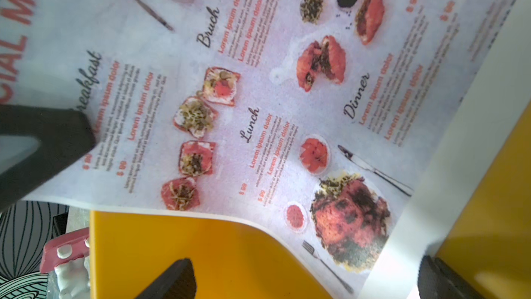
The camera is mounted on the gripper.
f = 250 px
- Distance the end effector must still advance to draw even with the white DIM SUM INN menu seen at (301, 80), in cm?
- approximately 5.7 centimetres
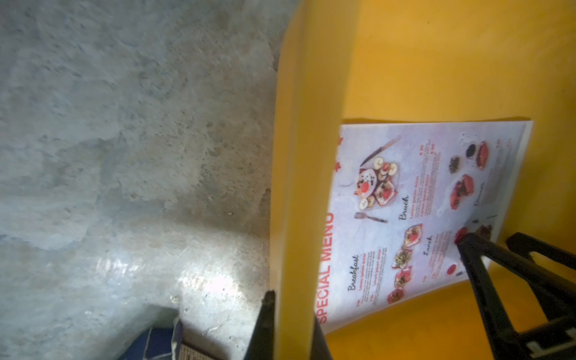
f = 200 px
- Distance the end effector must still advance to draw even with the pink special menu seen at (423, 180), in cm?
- approximately 7.0 centimetres
